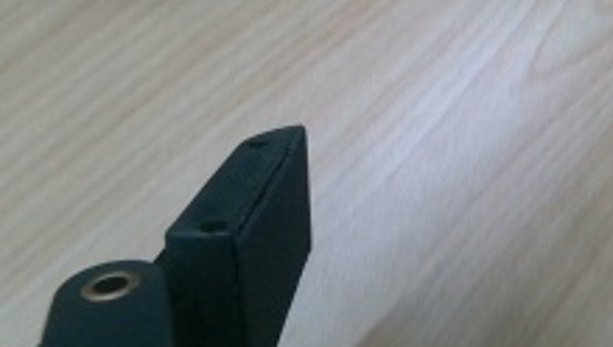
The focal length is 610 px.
Who's farther from the camera here, the surface at (527, 9) or the surface at (555, 323)? Answer in a sentence.
Answer:
The surface at (527, 9) is deeper.
What's the camera depth reading for the surface at (155, 96)? Answer in a sentence.
Answer:
The surface at (155, 96) sits about 168 mm away.
how far the surface at (527, 9) from the surface at (236, 76)
Tell me briefly.
Answer:
Approximately 82 mm.
What depth does the camera see the surface at (295, 118) at? Tell me briefly.
Answer:
155 mm, roughly.
Please tell me the depth of the surface at (390, 76) as seen from the camera. Tell me briefly.
Answer:
156 mm, roughly.
Depth estimate for the surface at (236, 76), please. Answer in a sentence.
Answer:
It's roughly 166 mm from the lens.
